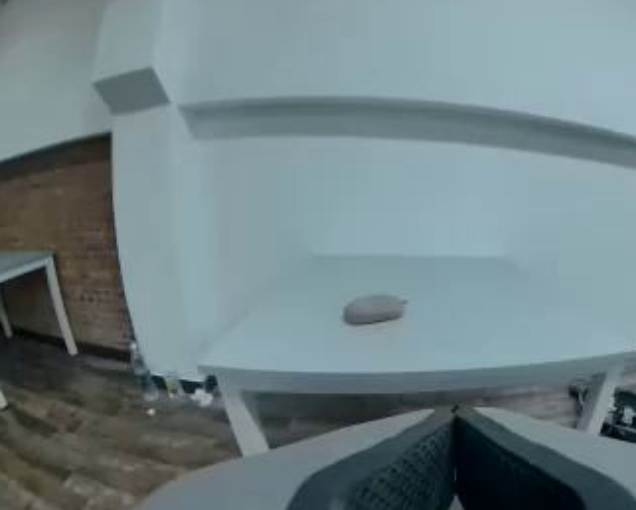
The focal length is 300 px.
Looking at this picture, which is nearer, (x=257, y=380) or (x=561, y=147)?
(x=257, y=380)

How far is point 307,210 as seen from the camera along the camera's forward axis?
1.561 meters

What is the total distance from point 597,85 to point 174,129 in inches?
82.18

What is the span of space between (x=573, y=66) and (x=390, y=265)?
135.0cm

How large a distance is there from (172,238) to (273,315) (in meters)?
0.930

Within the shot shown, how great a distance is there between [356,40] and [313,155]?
0.566 m

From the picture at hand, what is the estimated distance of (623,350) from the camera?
1.408ft

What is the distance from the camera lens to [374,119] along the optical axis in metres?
1.374

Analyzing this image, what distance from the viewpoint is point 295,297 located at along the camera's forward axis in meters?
1.008

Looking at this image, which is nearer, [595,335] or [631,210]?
[595,335]

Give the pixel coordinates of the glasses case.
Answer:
(374, 311)

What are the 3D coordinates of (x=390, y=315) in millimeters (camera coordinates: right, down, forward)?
(183, 161, 770)

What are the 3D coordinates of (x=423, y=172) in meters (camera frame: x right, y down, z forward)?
(0.493, -0.410, 1.376)

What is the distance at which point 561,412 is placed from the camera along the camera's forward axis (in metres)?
1.054

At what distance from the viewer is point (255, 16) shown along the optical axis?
1.259m

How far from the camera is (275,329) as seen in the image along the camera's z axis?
2.618 feet

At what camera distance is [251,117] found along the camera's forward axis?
1.514 metres

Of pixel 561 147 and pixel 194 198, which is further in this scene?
pixel 194 198
